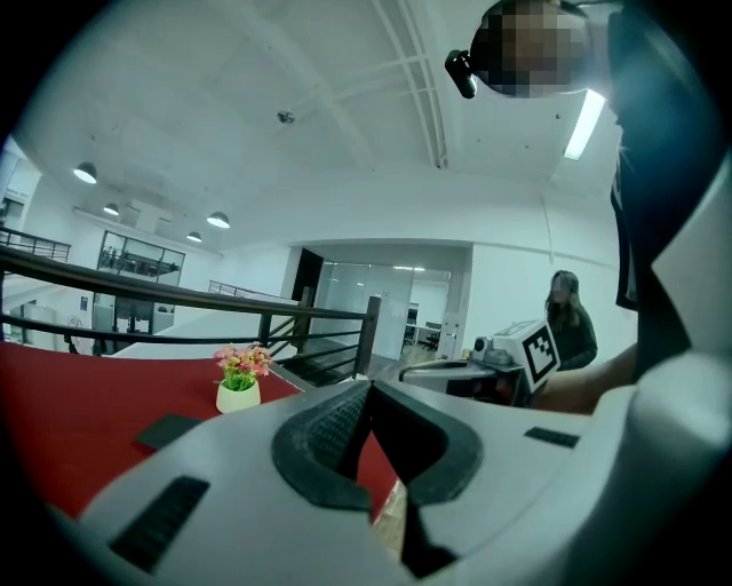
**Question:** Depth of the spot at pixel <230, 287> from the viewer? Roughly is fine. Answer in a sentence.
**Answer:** Relative to the camera, the spot at pixel <230, 287> sits at a depth of 177 in.

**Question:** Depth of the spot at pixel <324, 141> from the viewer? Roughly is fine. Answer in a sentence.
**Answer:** Relative to the camera, the spot at pixel <324, 141> sits at a depth of 90 in.

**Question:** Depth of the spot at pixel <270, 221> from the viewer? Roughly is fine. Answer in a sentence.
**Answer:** Relative to the camera, the spot at pixel <270, 221> sits at a depth of 148 in.

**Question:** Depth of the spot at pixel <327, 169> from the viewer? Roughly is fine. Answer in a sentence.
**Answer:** Relative to the camera, the spot at pixel <327, 169> sits at a depth of 119 in.

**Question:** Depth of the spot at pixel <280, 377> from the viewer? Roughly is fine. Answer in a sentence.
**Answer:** Relative to the camera, the spot at pixel <280, 377> sits at a depth of 25 in.

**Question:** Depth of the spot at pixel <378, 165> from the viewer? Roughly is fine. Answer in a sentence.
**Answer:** Relative to the camera, the spot at pixel <378, 165> sits at a depth of 108 in.

